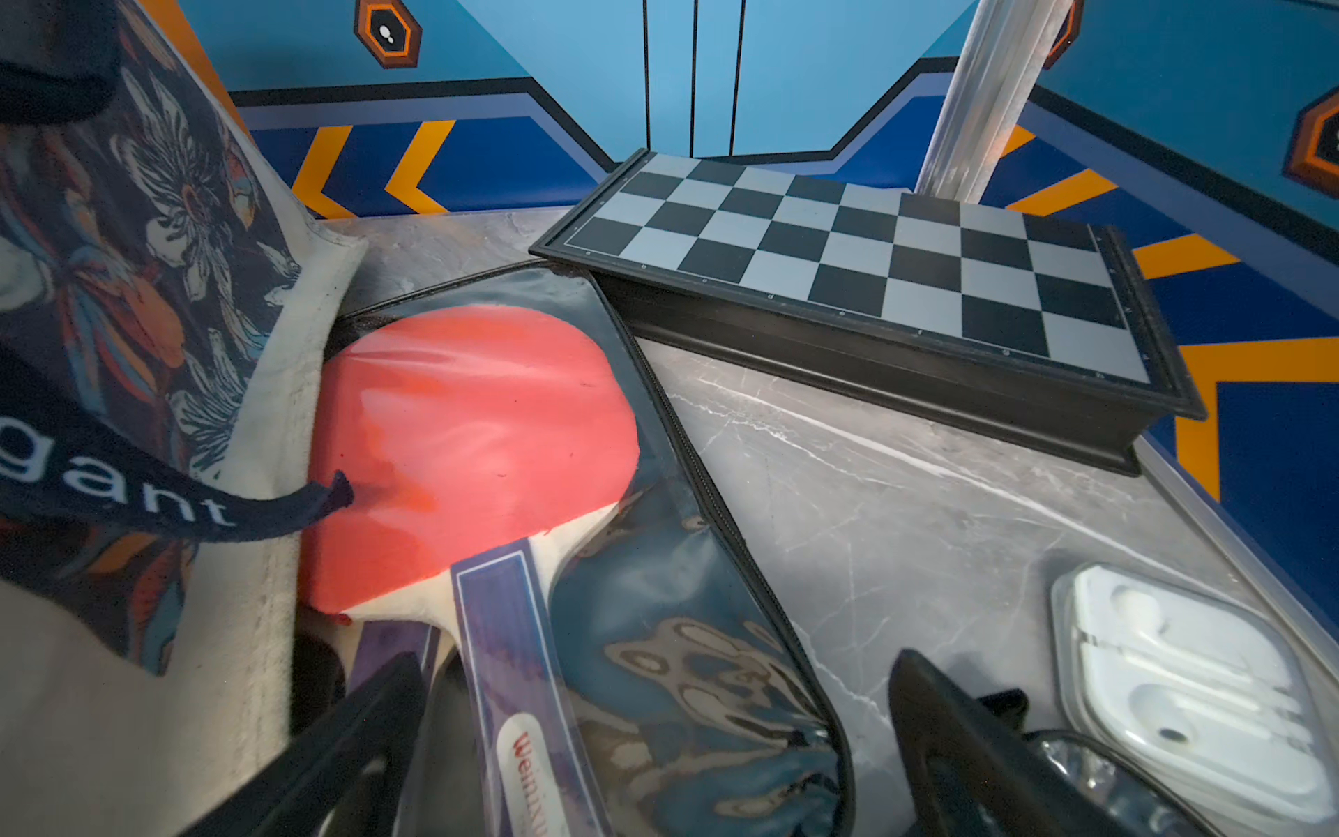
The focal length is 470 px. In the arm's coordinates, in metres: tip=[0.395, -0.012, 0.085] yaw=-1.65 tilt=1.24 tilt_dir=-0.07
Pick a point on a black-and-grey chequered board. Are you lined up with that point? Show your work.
Black-and-grey chequered board: pixel (870, 268)
Spot straight below the gripper: (661, 737)
Offset right in the image ≈ 0.115 m
Offset up in the image ≈ 0.204 m
Image right, in the arm's axes = (cos(yaw), sin(yaw)) = (cos(-1.65), sin(-1.65)) = (-0.079, -0.997)
Image up, in the arm's axes = (-sin(yaw), cos(yaw)) = (0.997, -0.079)
Move = offset right * image right + offset up * image up = 0.115 * (-0.079, -0.997) + 0.204 * (0.997, -0.079) = (0.194, -0.131) m
New position = tip + move = (0.395, -0.012) + (0.194, -0.131) = (0.589, -0.143) m
Length of the move = sqrt(0.194^2 + (-0.131)^2) = 0.234 m
Lined up (within 0.02 m)? 0.234 >= 0.02, so no
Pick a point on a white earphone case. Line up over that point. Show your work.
White earphone case: pixel (1190, 688)
Spot straight below the gripper: (661, 737)
Offset right in the image ≈ 0.166 m
Offset up in the image ≈ 0.015 m
Image right, in the arm's axes = (cos(yaw), sin(yaw)) = (cos(-1.65), sin(-1.65)) = (-0.079, -0.997)
Image up, in the arm's axes = (-sin(yaw), cos(yaw)) = (0.997, -0.079)
Move = offset right * image right + offset up * image up = 0.166 * (-0.079, -0.997) + 0.015 * (0.997, -0.079) = (0.002, -0.167) m
New position = tip + move = (0.395, -0.012) + (0.002, -0.167) = (0.397, -0.179) m
Length of the move = sqrt(0.002^2 + (-0.167)^2) = 0.167 m
Lined up before the move (within 0.02 m)? 0.167 >= 0.02, so no
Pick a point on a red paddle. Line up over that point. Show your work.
Red paddle: pixel (471, 434)
Spot straight below the gripper: (661, 737)
Offset right in the image ≈ -0.083 m
Offset up in the image ≈ 0.105 m
Image right, in the arm's axes = (cos(yaw), sin(yaw)) = (cos(-1.65), sin(-1.65)) = (-0.079, -0.997)
Image up, in the arm's axes = (-sin(yaw), cos(yaw)) = (0.997, -0.079)
Move = offset right * image right + offset up * image up = -0.083 * (-0.079, -0.997) + 0.105 * (0.997, -0.079) = (0.111, 0.074) m
New position = tip + move = (0.395, -0.012) + (0.111, 0.074) = (0.506, 0.062) m
Length of the move = sqrt(0.111^2 + 0.074^2) = 0.133 m
Lined up before the move (within 0.02 m)? 0.133 >= 0.02, so no
